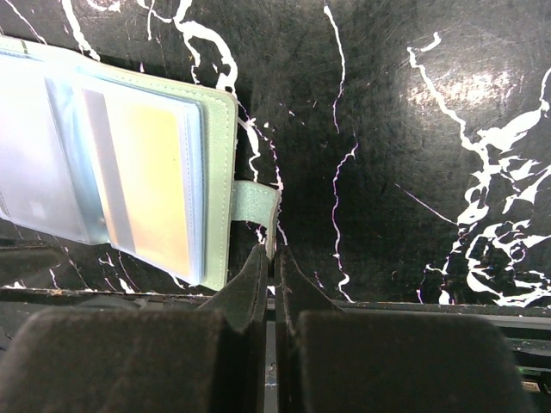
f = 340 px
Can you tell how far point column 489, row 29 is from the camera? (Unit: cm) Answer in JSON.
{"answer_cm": 10.6}

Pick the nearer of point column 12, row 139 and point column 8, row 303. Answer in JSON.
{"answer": "point column 12, row 139"}

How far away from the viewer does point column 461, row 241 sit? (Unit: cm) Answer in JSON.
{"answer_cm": 14.7}

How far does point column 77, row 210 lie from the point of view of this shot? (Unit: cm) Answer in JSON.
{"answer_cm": 17.7}

